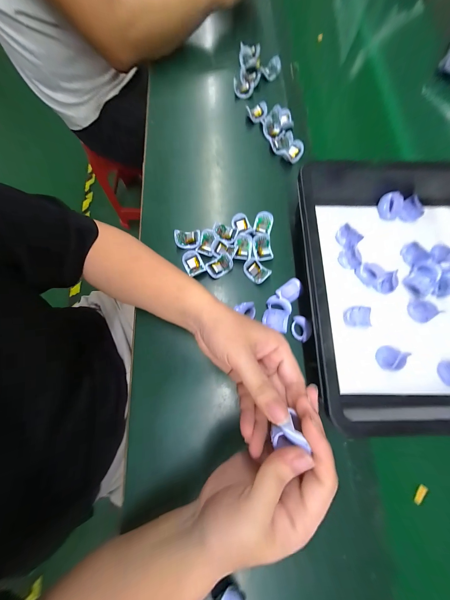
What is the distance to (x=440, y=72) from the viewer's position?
19.24 inches

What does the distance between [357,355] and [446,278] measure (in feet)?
0.569

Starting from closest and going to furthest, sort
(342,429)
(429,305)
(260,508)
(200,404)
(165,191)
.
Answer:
1. (260,508)
2. (342,429)
3. (429,305)
4. (200,404)
5. (165,191)

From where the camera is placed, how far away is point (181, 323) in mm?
262

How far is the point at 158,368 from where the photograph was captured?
435mm

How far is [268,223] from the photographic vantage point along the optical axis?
357mm

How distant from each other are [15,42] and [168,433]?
916 millimetres

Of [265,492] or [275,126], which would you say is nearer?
[265,492]

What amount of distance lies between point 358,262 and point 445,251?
0.138 m

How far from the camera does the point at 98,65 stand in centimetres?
52.3

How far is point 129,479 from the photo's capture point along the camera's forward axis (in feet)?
1.041

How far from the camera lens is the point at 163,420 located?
385 mm

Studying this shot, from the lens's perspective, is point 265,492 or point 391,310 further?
point 391,310

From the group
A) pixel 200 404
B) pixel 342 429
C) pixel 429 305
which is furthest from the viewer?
pixel 200 404

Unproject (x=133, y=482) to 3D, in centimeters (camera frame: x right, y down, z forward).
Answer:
(-14.0, 27.9, 31.4)

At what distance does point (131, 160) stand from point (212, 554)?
984 millimetres

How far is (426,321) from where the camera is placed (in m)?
0.317

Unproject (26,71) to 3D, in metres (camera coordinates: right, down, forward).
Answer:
(-0.503, -0.579, 0.521)

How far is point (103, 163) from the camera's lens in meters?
0.805

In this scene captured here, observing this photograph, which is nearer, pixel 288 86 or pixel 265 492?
pixel 265 492

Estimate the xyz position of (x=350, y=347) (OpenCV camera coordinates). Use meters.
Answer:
(0.197, 0.075, 0.324)

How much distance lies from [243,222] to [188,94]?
39.9 centimetres

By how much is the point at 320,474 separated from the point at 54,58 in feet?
3.093
